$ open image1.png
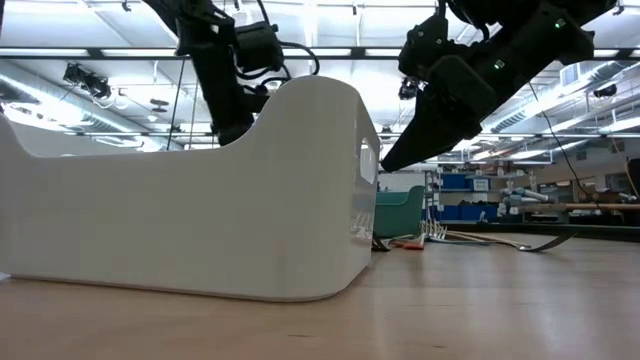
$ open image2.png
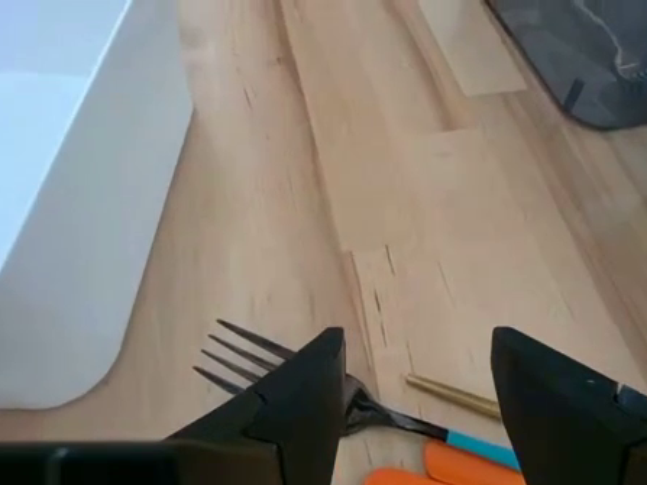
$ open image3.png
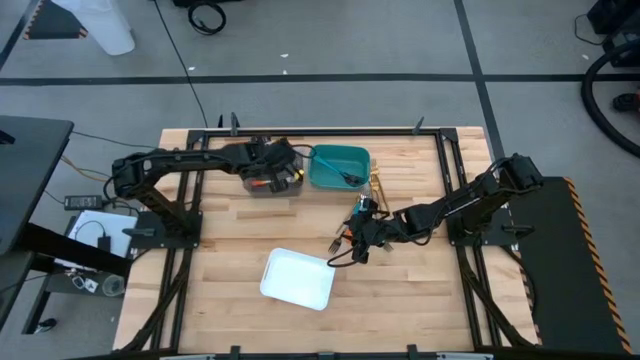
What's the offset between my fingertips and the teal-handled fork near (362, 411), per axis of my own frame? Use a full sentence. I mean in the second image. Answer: I can touch the teal-handled fork near (362, 411) with my fingertips by moving 0.018 metres left, 0.059 metres down and 0.051 metres forward.
